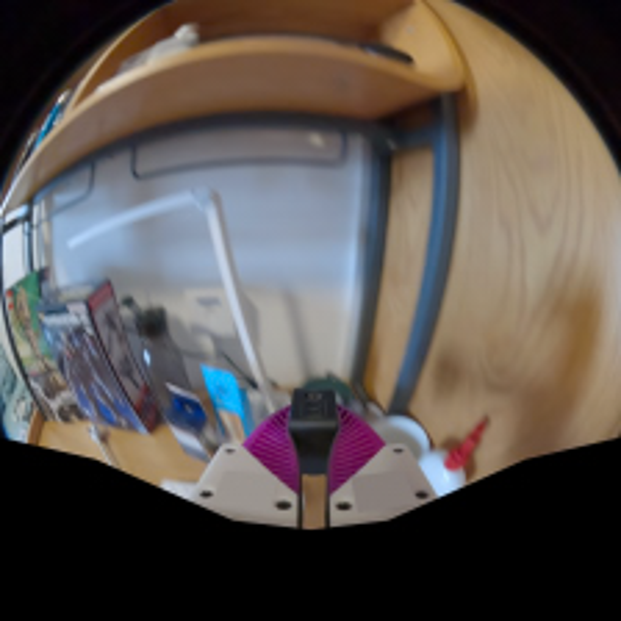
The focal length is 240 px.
Quick one: depth of the point at [284, 295] (centimetres)?
47.9
Compute the depth of the point at [392, 347] in camera coordinates. [centimetres]
43.2
is the point at [173, 378] more distant from the lens than the point at [320, 228]
Nope.
I'd like to know the distance between the point at [389, 189] and the point at [320, 228]. [centimetres]
15.0
Can you tell if the point at [278, 275] is closer to the camera than the point at [389, 189]?
Nope.
Could you work out the distance between the point at [278, 275] and the point at [284, 295] (centimetres)?
4.1
